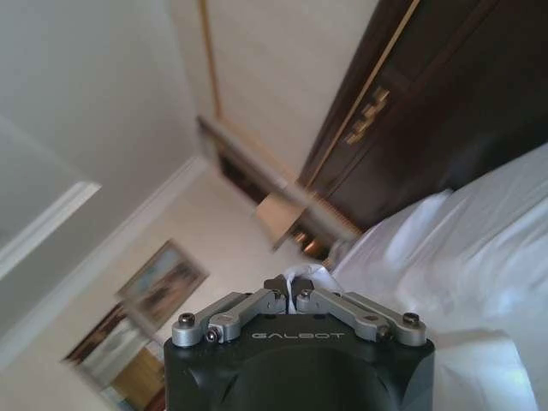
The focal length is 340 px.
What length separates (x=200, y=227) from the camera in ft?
13.327

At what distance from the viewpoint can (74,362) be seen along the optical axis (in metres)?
3.450

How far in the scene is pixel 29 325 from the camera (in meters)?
3.528

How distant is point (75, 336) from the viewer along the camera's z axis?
355.6 cm

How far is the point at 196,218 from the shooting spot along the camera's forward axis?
409.0cm
